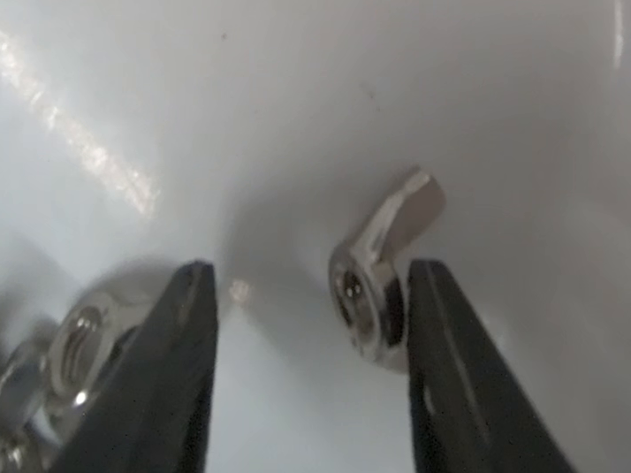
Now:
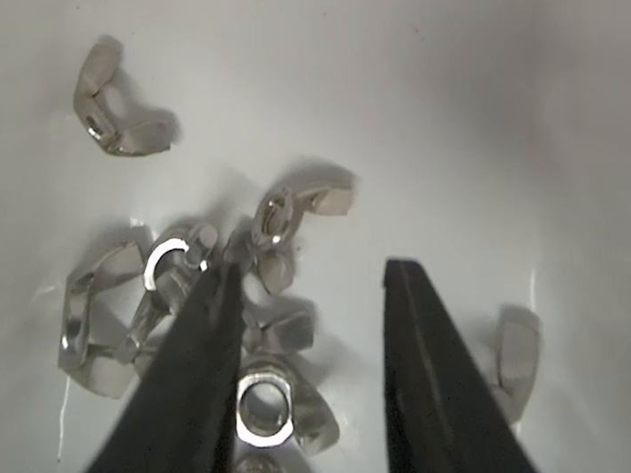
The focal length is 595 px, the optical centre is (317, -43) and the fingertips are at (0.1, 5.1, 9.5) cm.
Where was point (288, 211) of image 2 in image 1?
[107, 340]
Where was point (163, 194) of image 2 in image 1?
out of view
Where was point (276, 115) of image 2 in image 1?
[120, 176]
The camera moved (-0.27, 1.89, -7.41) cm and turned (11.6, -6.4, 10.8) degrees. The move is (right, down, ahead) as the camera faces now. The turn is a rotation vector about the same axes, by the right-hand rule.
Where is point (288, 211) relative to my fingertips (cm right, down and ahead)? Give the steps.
In image 1: (107, 340)
Lens distortion: small
With the camera's turn undone = (107, 340) rotated by (-11.6, 6.4, -10.8) degrees = (246, 557)
Disparity in y = 557 − 211 = 346 px
Pixels from centre = 557 − (-43) = 600 px
Depth = (focal length × move down − pixels from centre × move ahead) ÷ disparity = (595 × 1.89 − 600 × (-7.41)) ÷ 346 = (1124.55 − (-4446)) ÷ 346 = 5570.55 ÷ 346 = 16.1 cm
Right of the camera ≈ -0.8 cm
Down from the camera ≈ 6.4 cm
Offset = (right, down, depth) − fingertips = (-0.8, 6.4, 16.1) − (0.1, 5.1, 9.5) = (-0.9, 1.3, 6.6) cm
Would the fingertips close on that exact spot? no
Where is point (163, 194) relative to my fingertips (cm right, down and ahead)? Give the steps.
In image 1: out of view, so can't triangulate
Depth by eye ≈ 17.1 cm
Right of the camera ≈ -4.4 cm
Down from the camera ≈ 6.4 cm
Offset = (right, down, depth) − fingertips = (-4.4, 6.4, 17.1) − (0.1, 5.1, 9.5) = (-4.5, 1.3, 7.6) cm
Would the fingertips close on that exact spot? no
